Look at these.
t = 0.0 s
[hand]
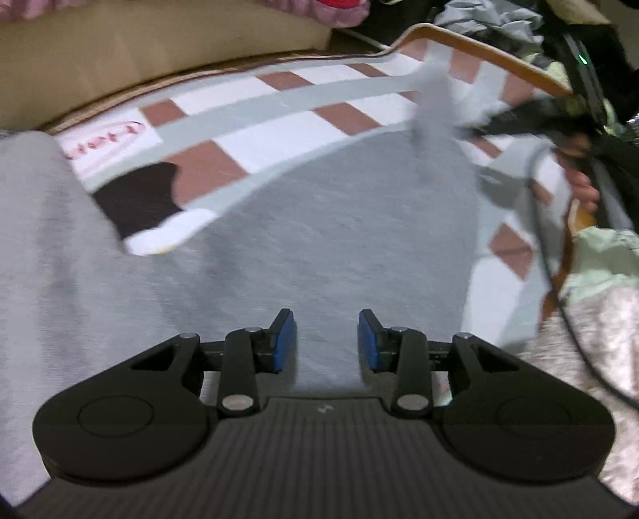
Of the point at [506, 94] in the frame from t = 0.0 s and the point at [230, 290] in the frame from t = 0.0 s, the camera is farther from the point at [506, 94] in the frame from t = 0.0 s.
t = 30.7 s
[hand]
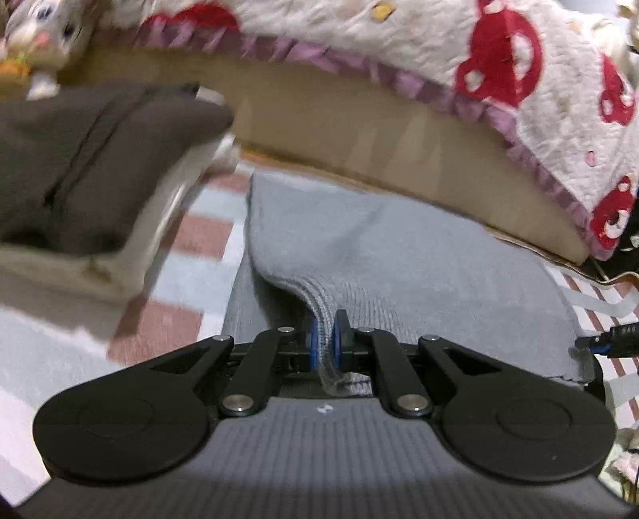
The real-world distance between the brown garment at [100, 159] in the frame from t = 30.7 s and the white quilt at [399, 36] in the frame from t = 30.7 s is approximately 44.0 centimetres.
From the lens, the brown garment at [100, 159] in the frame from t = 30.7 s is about 15.6 centimetres away.
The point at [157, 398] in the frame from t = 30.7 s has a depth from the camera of 5.7 centimetres.
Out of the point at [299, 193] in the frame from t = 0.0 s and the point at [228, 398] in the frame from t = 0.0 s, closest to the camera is the point at [228, 398] in the frame from t = 0.0 s.
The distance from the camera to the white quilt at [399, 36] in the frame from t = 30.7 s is 36.5 centimetres.
